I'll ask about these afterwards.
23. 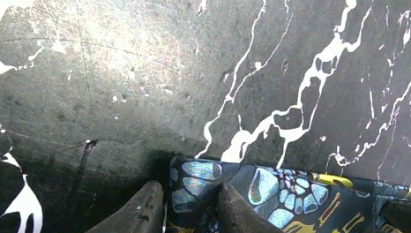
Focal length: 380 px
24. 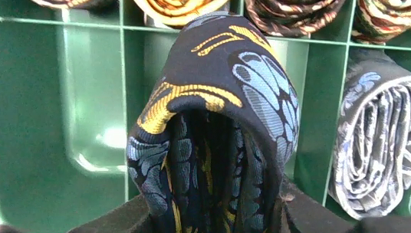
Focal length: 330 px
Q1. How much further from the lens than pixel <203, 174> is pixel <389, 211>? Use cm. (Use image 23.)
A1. 8.7

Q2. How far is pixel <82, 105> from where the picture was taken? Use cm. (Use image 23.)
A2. 12.7

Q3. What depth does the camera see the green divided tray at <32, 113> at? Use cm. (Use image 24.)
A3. 20.7

